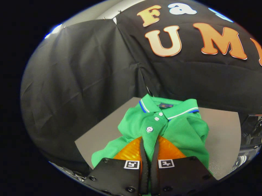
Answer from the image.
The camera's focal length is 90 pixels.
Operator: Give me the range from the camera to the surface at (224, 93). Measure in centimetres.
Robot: 39.0 cm or so.
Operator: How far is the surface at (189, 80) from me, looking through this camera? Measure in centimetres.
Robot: I'd estimate 61.7 cm.
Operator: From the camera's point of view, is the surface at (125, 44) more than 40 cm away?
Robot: Yes.
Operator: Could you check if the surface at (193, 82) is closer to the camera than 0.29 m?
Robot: No.
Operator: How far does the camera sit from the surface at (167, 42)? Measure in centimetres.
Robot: That's 55.8 cm.
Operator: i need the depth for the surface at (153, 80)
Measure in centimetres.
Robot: Maybe 93.0 cm.
